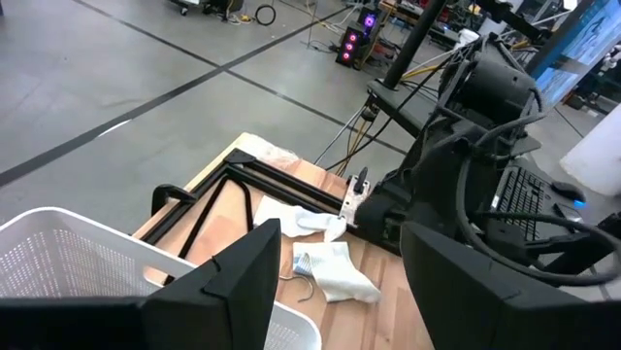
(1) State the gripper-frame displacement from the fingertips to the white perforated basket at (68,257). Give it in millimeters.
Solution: left by 318 millimeters, then down by 171 millimeters, then forward by 235 millimeters
